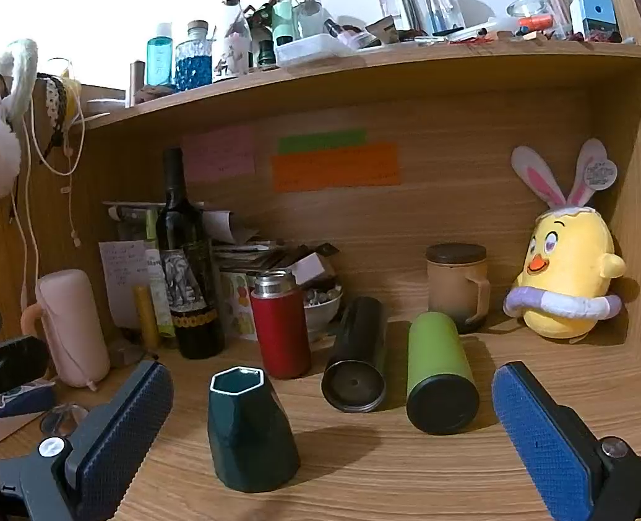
- How do pixel 317,121 and pixel 489,411 compare, which is closer to the camera? Return JSON.
- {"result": "pixel 489,411"}
- Taking depth into account, what's the distance between pixel 615,146 and pixel 489,411, in cm? Return JSON.
- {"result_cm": 38.2}
- is the camera less than 23 centimeters away from pixel 388,340
Return JSON.
- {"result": false}
- Give the depth of pixel 436,254 relative to the camera. Report lengths in cm. Return JSON.
- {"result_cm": 51.7}
- What is the depth value of pixel 615,146, in cm? Return JSON.
- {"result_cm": 38.2}
